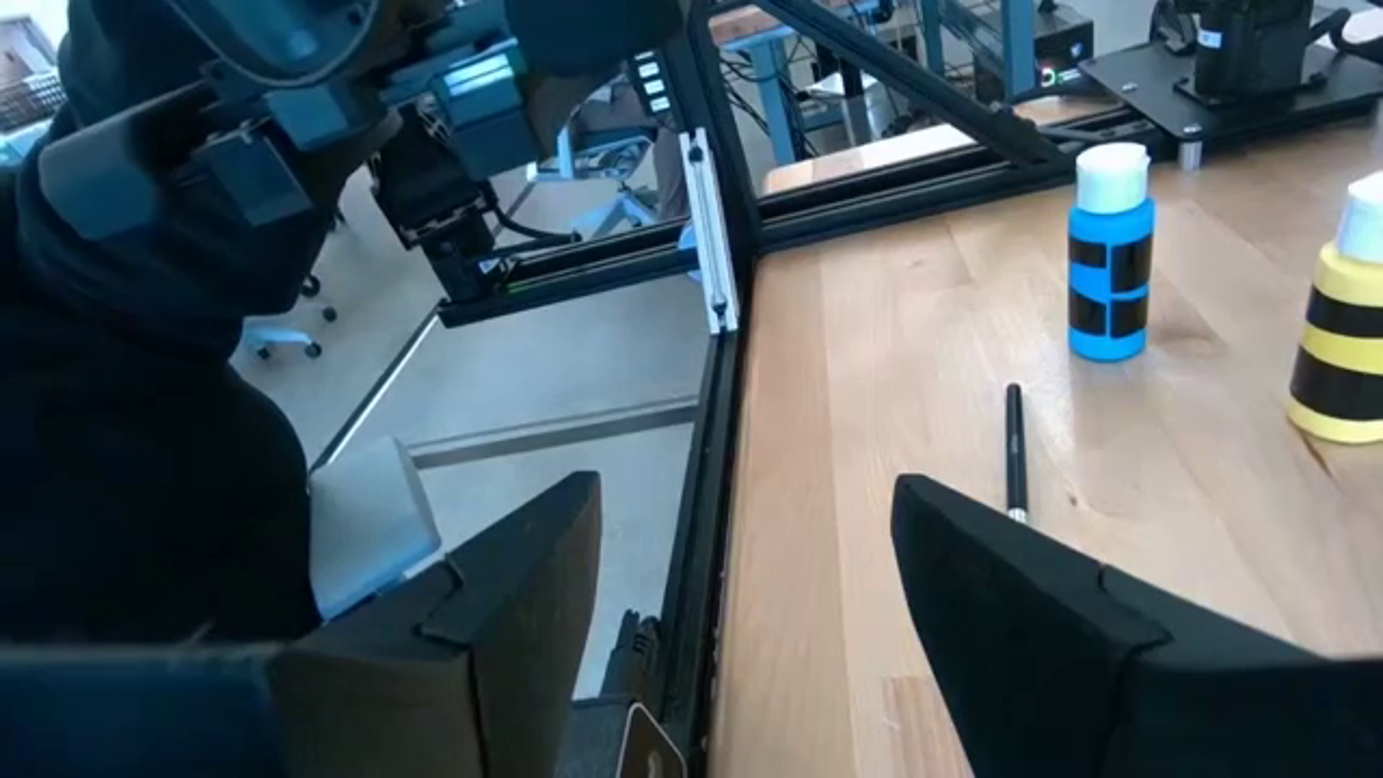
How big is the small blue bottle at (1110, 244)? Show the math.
Real span ≈ 10.1 cm
Endpoints: (1104, 360), (1116, 144)
Span in pixels = √((1116 − 1104)² + (360 − 144)²) = 216 px
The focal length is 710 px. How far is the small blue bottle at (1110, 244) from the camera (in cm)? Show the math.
Depth = focal length × real span / span in pixels = 710 × 10.1 / 216 = 33.2 cm
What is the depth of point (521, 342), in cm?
246.9
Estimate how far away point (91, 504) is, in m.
0.33
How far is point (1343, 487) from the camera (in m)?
0.25
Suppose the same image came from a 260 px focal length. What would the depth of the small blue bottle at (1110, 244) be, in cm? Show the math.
Depth = focal length × real span / span in pixels = 260 × 10.1 / 216 = 12.2 cm
